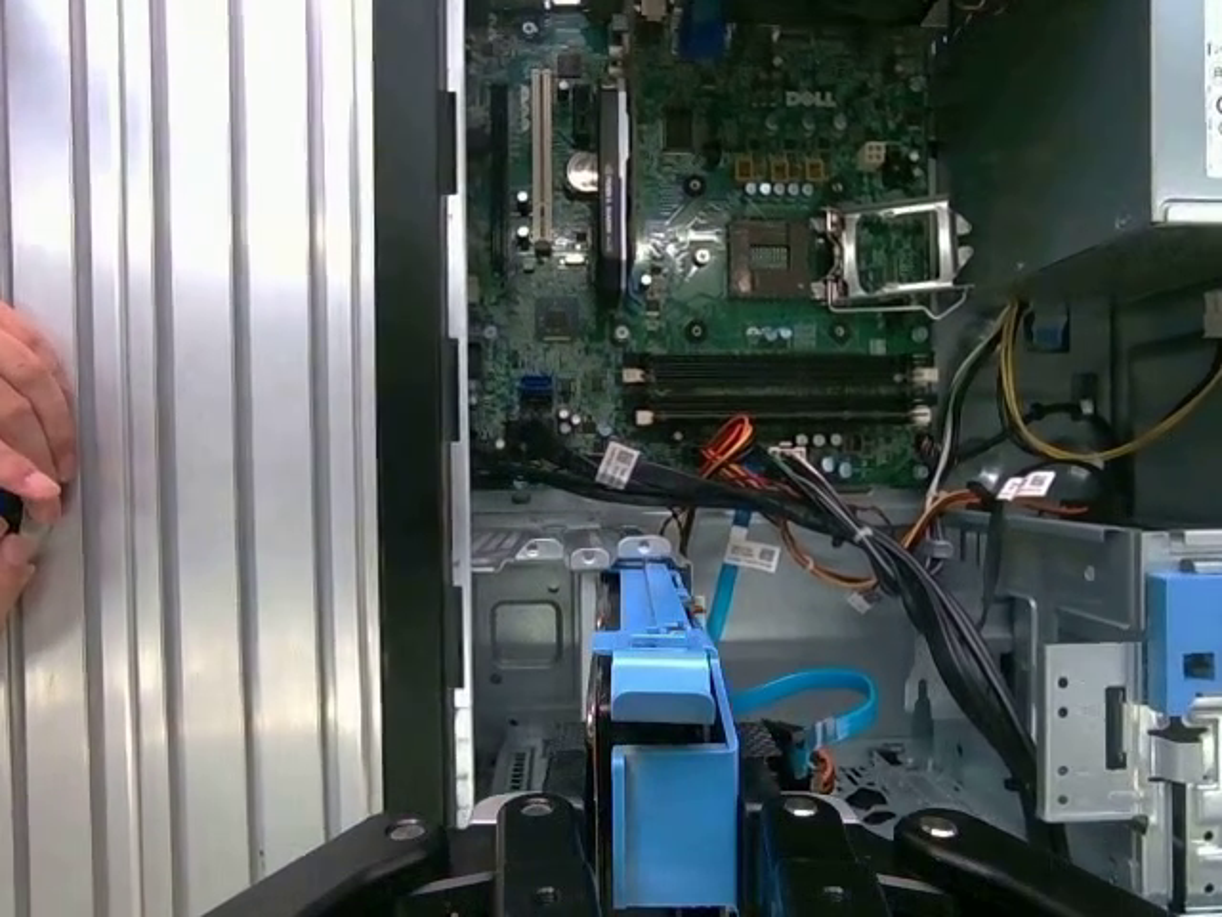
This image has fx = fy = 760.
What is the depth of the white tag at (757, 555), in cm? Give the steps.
True size ≈ 2.4 cm
Edge pixels: (728, 549), (778, 560)
Size in pixels = √((778 − 728)² + (560 − 549)²) = 51 px
Distance from the camera = focal length × true size / size in pixels = 760 × 2.4 / 51 = 35.8 cm
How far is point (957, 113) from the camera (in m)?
0.383
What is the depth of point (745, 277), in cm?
39.0
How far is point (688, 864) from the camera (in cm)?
12.4
